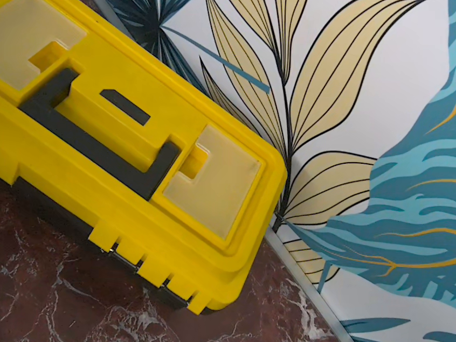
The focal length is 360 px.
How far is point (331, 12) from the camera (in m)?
0.39
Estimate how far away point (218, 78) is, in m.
0.54
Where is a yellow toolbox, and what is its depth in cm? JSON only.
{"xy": [28, 83], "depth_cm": 31.2}
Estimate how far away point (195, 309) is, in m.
0.33
